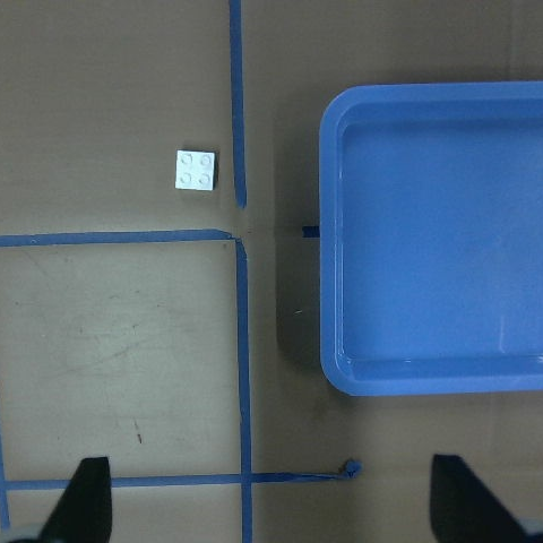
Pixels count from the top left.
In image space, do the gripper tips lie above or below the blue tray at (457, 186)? below
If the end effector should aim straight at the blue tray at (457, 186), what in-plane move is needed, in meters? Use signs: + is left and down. [-0.187, -0.100]
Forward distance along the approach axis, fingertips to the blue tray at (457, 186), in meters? 0.325
